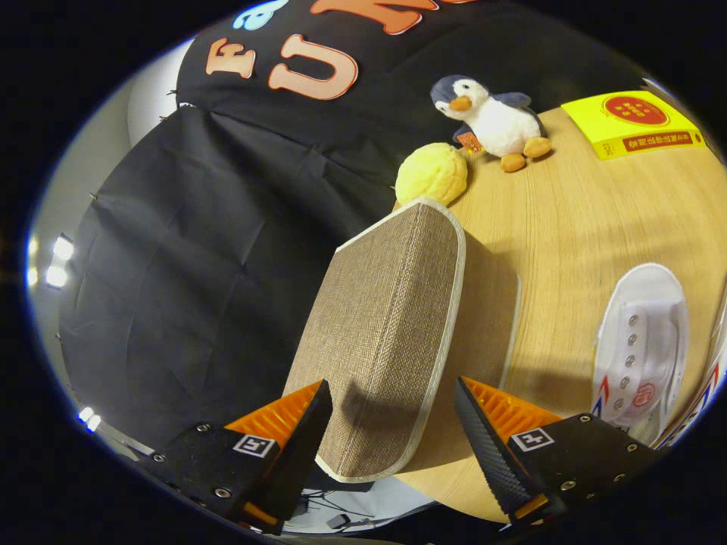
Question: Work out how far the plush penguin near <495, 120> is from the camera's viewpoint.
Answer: 0.31 metres or so.

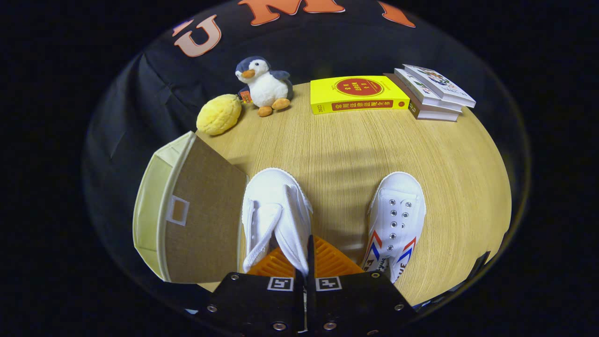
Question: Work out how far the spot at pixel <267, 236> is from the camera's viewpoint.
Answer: 0.11 metres or so.

